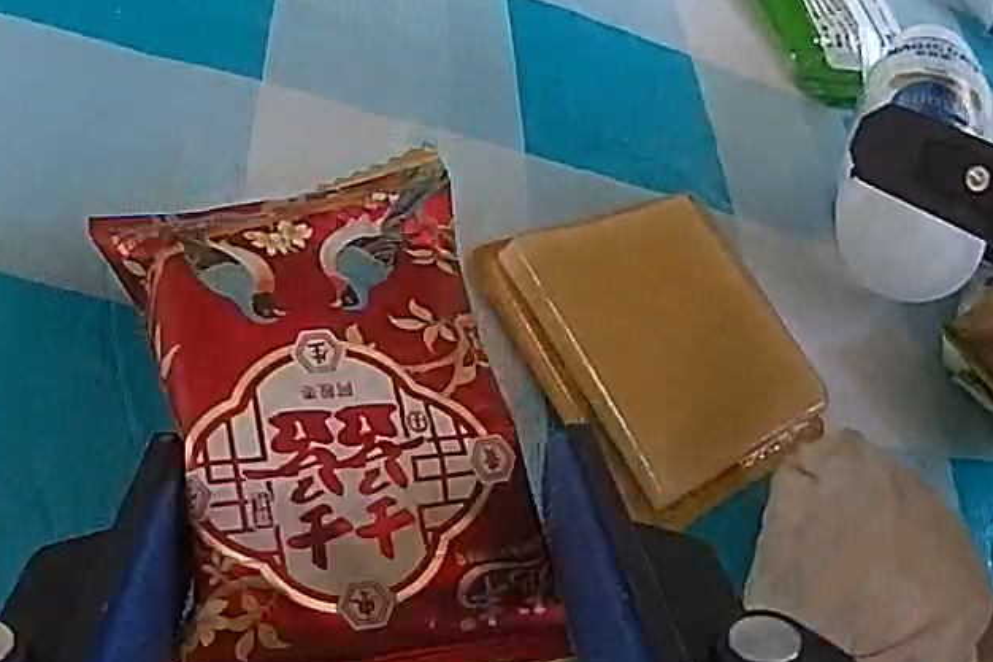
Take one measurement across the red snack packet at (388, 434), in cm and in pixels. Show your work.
Real span ≈ 4.0 cm
Endpoints: (184, 467), (511, 415)
Span in the image = √((511 − 184)² + (467 − 415)²) = 331 px
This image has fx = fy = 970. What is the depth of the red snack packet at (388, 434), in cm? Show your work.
Depth = focal length × real span / span in the image = 970 × 4.0 / 331 = 11.7 cm
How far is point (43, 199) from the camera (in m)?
0.155
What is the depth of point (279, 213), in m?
0.132
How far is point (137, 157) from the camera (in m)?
0.167
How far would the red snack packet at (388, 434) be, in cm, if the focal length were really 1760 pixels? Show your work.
Depth = focal length × real span / span in the image = 1760 × 4.0 / 331 = 21.3 cm
